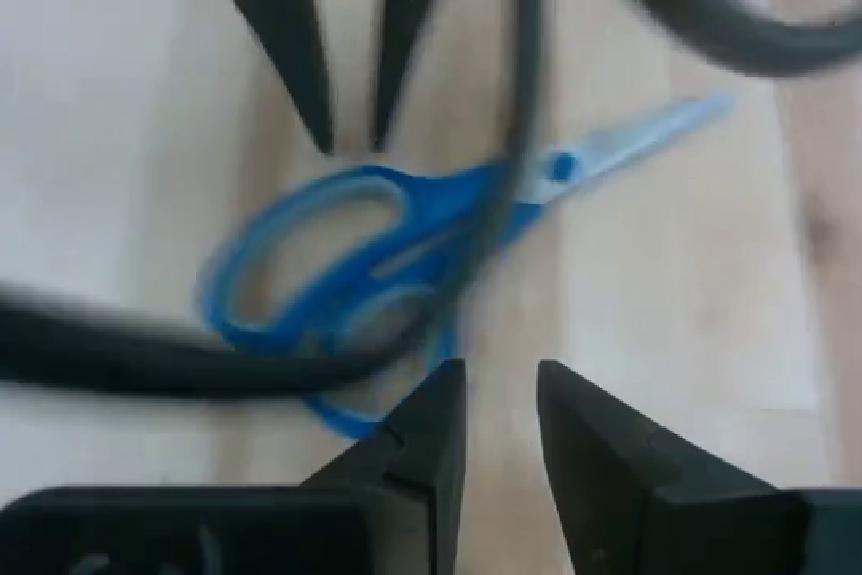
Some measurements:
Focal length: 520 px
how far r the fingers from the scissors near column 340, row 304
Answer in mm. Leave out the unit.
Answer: 64
